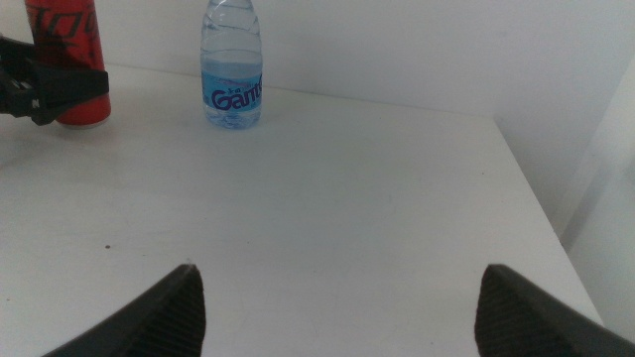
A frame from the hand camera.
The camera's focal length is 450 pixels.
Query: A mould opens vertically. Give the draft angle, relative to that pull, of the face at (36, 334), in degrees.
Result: 90
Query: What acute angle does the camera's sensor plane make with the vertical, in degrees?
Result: 32
